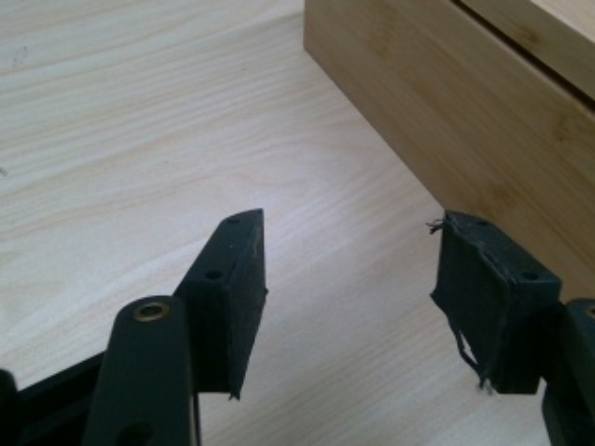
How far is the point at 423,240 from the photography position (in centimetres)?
16.3

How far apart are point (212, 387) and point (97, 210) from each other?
0.118 meters

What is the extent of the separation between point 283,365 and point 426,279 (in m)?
0.063

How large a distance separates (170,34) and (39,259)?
146 mm

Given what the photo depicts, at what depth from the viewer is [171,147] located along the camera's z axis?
0.189 m

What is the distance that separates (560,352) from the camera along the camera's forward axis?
67mm

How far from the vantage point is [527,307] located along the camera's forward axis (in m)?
0.070

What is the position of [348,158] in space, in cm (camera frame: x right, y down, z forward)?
(2.4, -3.0, 18.6)

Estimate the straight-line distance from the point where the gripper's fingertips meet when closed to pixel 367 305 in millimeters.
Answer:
46

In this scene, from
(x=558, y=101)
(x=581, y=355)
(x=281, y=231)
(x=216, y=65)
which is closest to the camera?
(x=581, y=355)

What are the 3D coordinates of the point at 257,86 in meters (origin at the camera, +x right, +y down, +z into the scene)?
(-0.021, -0.071, 0.211)

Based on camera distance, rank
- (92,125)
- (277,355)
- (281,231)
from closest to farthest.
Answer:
(277,355)
(281,231)
(92,125)

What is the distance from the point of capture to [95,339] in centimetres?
14.2

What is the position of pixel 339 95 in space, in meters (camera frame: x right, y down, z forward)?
(0.022, -0.066, 0.208)

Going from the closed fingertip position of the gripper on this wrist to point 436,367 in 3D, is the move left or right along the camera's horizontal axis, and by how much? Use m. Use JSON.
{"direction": "right", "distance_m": 0.032}

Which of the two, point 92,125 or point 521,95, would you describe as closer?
point 521,95

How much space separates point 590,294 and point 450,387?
2.11 inches

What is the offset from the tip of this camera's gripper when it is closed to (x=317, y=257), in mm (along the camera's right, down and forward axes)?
(-9, 7, 48)

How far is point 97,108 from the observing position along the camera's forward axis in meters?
0.202

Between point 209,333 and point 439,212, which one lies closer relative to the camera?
point 209,333

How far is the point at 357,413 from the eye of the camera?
0.426 ft

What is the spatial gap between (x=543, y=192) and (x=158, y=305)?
115 millimetres

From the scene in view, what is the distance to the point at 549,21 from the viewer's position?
99mm

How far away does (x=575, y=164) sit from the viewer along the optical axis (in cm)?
10.8

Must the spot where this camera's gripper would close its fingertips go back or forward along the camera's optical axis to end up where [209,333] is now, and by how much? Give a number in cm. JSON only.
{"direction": "back", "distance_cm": 3.6}

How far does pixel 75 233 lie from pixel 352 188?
115mm

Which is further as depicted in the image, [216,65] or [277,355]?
[216,65]
